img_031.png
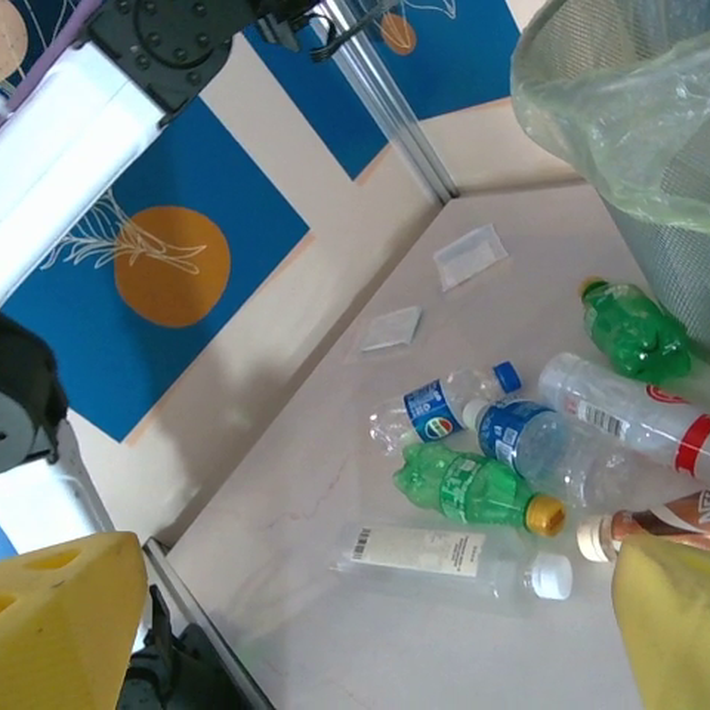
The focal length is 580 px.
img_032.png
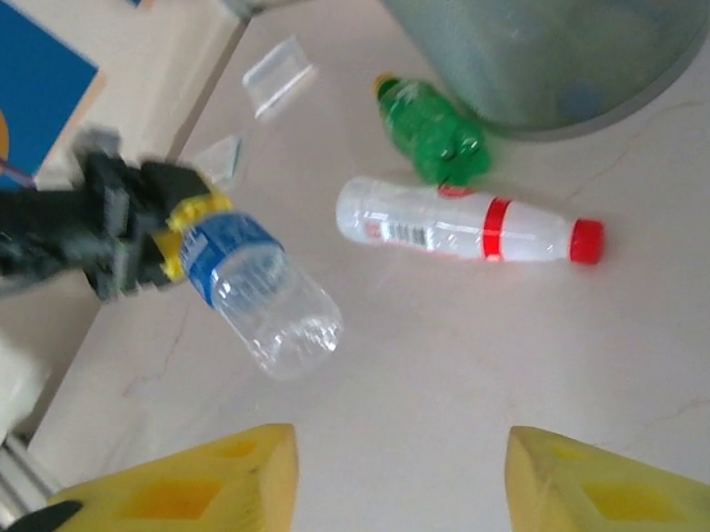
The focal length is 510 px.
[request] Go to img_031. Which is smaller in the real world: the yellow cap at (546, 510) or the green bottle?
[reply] the yellow cap
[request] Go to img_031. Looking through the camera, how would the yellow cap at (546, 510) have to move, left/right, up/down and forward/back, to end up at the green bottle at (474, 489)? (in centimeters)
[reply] 4.8 cm to the left / 0.9 cm up / 3.4 cm forward
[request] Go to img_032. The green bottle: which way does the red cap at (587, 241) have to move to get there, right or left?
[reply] left
